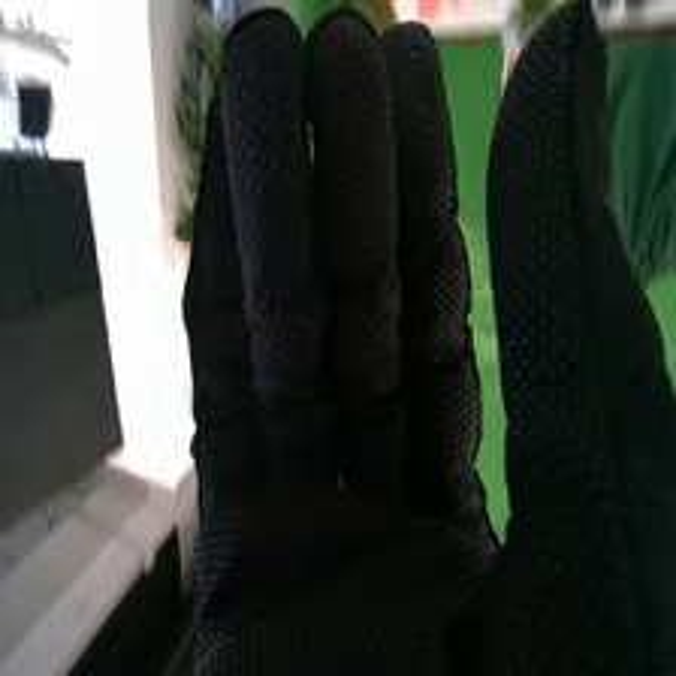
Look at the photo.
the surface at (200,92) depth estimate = 2.5 metres
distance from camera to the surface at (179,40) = 2.5 metres
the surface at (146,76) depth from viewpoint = 2.4 metres
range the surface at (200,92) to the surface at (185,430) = 1.5 metres
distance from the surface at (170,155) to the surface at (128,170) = 0.3 metres
